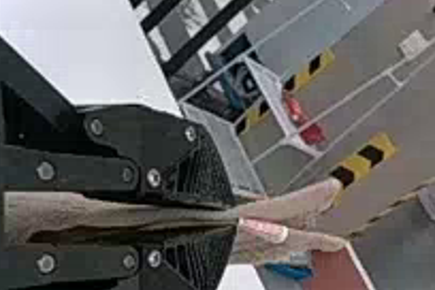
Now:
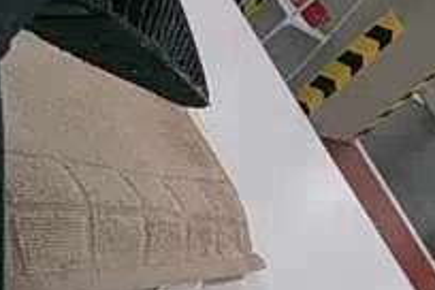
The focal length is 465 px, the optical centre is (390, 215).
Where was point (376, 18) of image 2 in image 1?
[370, 138]
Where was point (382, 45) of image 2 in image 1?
[373, 164]
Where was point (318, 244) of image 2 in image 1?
out of view
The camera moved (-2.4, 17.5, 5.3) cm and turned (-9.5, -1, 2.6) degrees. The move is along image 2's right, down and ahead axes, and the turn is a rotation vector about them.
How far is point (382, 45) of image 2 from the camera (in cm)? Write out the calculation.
Match in image 1: (373, 164)
Lens distortion: small
Corrected for the turn = (373, 164) rotated by (9.5, 1, -2.6) degrees = (377, 85)
Parallax in y = 85 − 45 = 40 px
Pixels from centre = 85 − 215 = -130 px
Depth = (focal length × move down − pixels from centre × move ahead) / parallax = (465 × 17.5 − (-130) × 5.3) / 40 = (8137.5 − (-689)) / 40 = 8826.5 / 40 = 220.7 cm
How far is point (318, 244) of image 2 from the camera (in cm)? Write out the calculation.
Match in image 1: out of view, so can't triangulate
Depth by eye ≈ 42.5 cm
